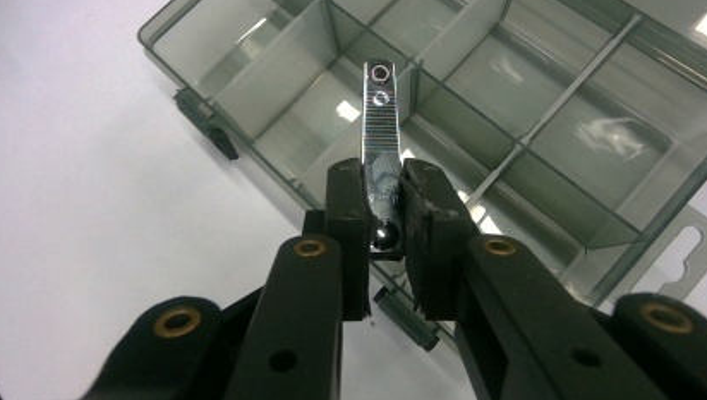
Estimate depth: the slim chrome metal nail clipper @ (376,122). 9.6 centimeters
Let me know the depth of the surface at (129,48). 20.2 centimeters
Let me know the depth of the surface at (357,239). 7.6 centimeters
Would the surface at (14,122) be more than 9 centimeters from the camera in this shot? yes
